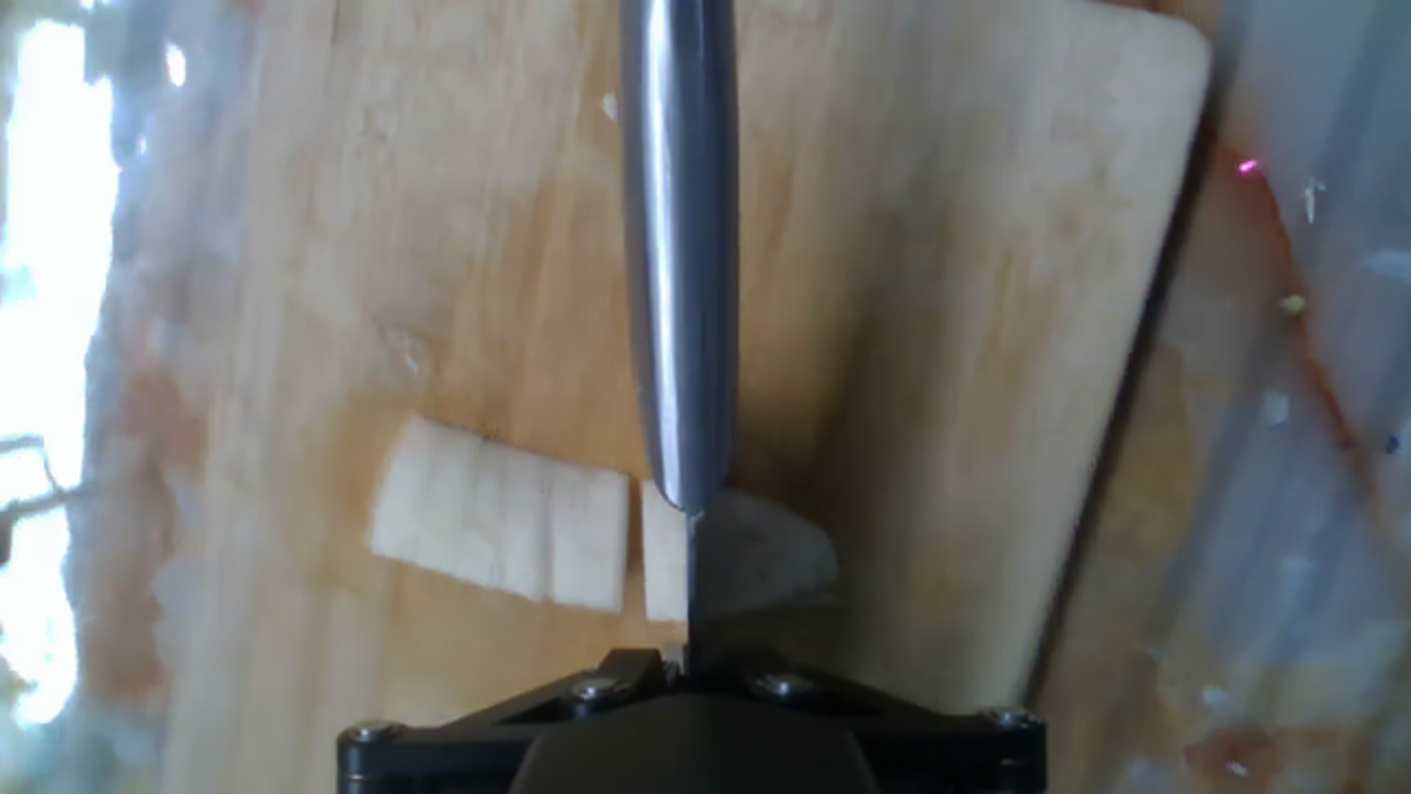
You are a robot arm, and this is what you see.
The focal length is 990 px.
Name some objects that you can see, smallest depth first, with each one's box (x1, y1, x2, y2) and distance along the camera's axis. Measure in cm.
white food slice: [368, 417, 628, 613], 25.7 cm
wooden cutting board: [165, 0, 1208, 792], 25.7 cm
white food slice: [642, 483, 838, 622], 26.4 cm

